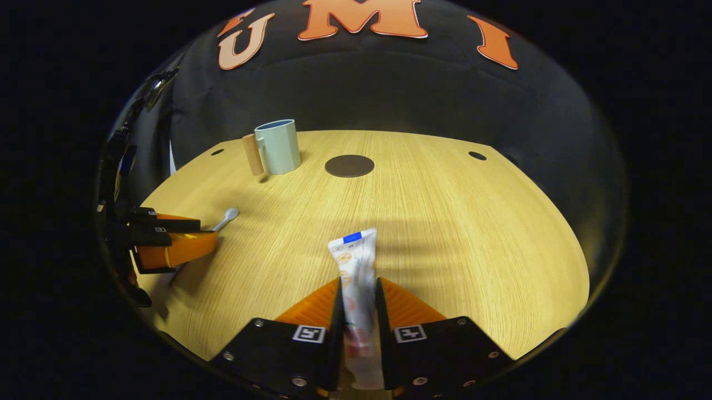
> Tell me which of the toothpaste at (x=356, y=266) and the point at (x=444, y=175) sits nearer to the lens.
The toothpaste at (x=356, y=266)
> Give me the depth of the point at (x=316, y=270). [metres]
0.159 metres
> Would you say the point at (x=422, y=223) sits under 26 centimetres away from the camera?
Yep
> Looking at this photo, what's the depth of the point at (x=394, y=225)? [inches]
8.0 inches
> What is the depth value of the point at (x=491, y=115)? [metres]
0.352 metres
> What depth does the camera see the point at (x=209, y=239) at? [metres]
0.157 metres
